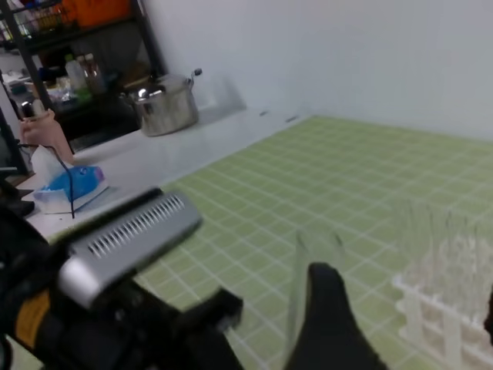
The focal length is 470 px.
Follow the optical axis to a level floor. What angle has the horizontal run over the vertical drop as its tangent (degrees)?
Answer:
68 degrees
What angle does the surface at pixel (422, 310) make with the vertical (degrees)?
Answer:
1 degree
